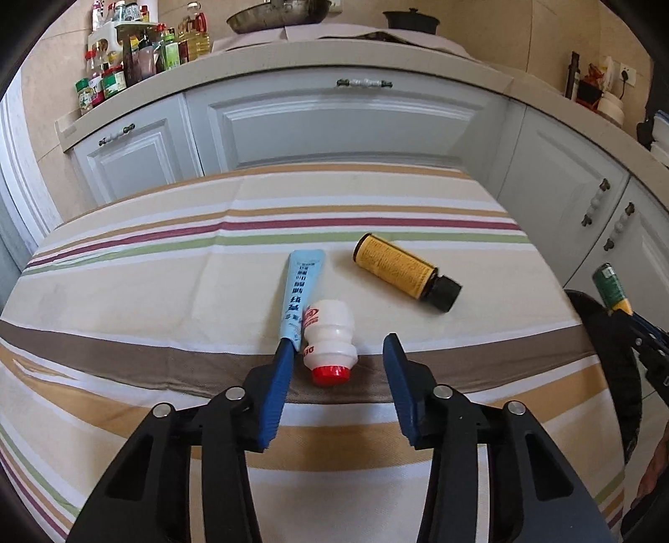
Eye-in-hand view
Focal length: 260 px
How distant is the striped tablecloth at column 125, row 292 from the black cap at column 444, row 293 in inches? Number only. Answer: 9.4
whats closer to the camera the red cap at column 331, row 376 or the point at column 448, row 325 Answer: red cap at column 331, row 376
Give the depth of the black cap at column 444, row 293 relative to the camera. I need it in inches. Number only. Answer: 5.7
How far away from the viewer does the striped tablecloth at column 125, row 292 sit in inches? Number only. Answer: 6.2
depth check: the light blue tube at column 301, row 287 vs the point at column 348, row 227, which is farther Answer: point at column 348, row 227
Camera distance of the point at column 376, row 160 in inches? Number only. Answer: 23.3
Of the two, the point at column 485, row 379 and the point at column 539, row 302, which is closest to the camera? Answer: point at column 485, row 379
Work out how far the light blue tube at column 301, row 287 is from the red cap at column 331, row 376. I need it in inches. Number only. Answer: 2.3
